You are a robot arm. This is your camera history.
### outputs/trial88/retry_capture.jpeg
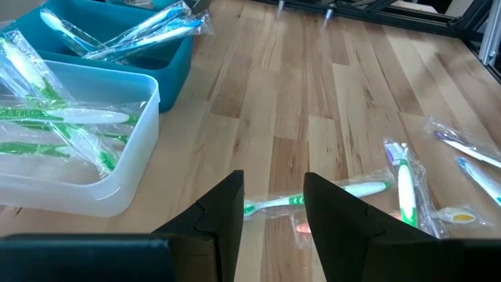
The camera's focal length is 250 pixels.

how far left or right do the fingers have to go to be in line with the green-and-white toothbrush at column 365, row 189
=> 11 cm to the right
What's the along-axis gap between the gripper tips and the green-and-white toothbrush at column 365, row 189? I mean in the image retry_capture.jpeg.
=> 14 cm
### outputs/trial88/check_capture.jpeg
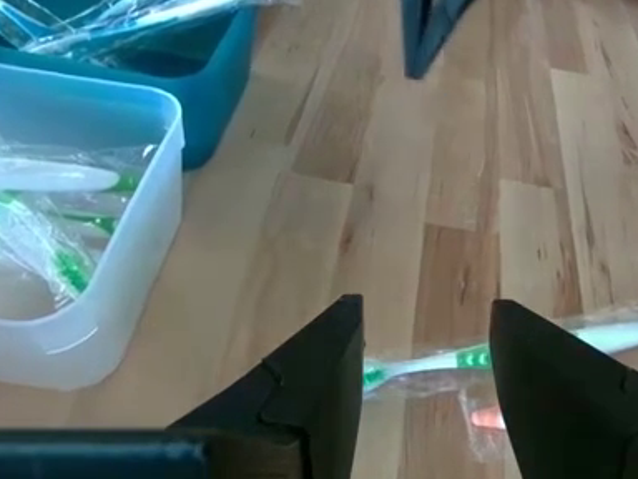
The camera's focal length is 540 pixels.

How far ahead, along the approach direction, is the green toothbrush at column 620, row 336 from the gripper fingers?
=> 14 cm
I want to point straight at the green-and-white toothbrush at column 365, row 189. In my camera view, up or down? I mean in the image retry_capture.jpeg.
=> Down
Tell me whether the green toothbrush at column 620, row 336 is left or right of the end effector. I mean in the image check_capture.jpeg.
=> Right
